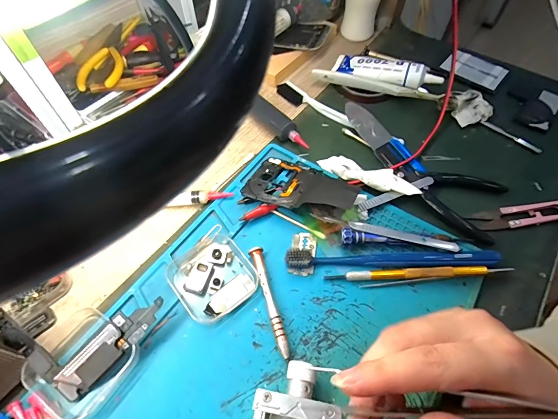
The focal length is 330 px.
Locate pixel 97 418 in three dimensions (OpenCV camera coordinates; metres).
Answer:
(-0.127, 0.146, 0.235)

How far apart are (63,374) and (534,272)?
0.386m

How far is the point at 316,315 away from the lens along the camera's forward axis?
10.81 inches

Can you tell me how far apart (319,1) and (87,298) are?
47.1cm

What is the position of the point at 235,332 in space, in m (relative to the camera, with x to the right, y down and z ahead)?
(-0.035, 0.099, 0.268)

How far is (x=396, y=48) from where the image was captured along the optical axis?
1.571 feet

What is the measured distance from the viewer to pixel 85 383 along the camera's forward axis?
237 millimetres

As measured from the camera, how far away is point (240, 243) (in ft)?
1.027

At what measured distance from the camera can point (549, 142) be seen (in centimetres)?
36.6

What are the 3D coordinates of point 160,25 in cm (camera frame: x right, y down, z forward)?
(-15.5, -24.1, 43.8)

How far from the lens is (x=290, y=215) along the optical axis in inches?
12.67

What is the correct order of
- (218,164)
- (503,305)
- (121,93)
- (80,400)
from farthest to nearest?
(121,93), (218,164), (503,305), (80,400)

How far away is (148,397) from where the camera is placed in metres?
0.244

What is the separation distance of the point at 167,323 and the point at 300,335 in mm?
109

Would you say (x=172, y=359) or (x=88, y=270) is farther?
(x=88, y=270)

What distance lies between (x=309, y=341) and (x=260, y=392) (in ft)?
0.201

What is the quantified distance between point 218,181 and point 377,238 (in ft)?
0.572

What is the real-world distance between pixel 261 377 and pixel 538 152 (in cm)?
37.8

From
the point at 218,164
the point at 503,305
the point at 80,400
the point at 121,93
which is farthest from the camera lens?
the point at 121,93

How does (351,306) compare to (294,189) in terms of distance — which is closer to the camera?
(351,306)

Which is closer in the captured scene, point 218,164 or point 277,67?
point 218,164

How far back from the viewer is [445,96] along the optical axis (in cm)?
39.2

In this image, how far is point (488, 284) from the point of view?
0.937ft
